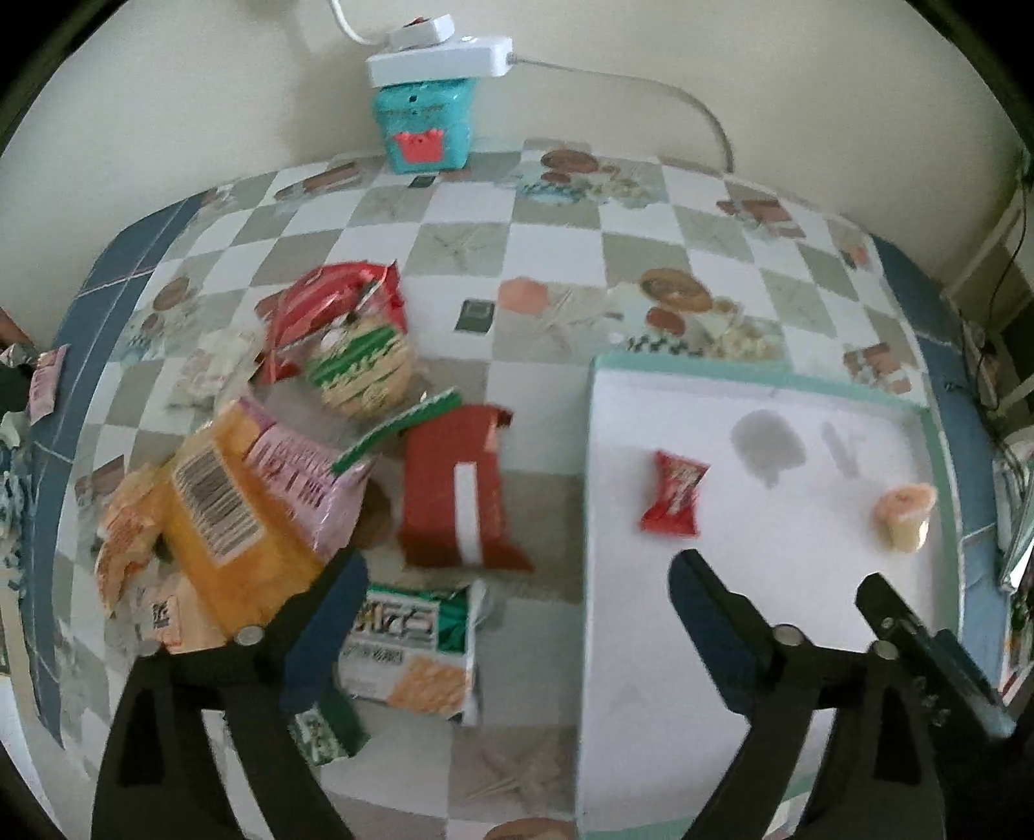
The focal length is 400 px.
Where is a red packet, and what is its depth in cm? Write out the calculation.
Position in the image: (459, 490)
Edges: (464, 566), (469, 405)
Size in pixels = √((469 − 464)² + (566 − 405)²) = 161 px
Physical size ≈ 7.0 cm
Depth = focal length × physical size ÷ size in pixels = 400 × 7.0 ÷ 161 = 17.4 cm
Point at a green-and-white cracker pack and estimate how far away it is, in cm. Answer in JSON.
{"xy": [412, 652], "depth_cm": 13.4}
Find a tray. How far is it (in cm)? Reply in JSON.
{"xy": [763, 380], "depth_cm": 18.7}
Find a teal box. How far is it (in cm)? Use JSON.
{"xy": [422, 123], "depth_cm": 23.3}
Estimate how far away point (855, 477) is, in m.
0.186
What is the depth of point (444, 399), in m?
0.173
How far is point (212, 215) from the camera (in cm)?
28.2
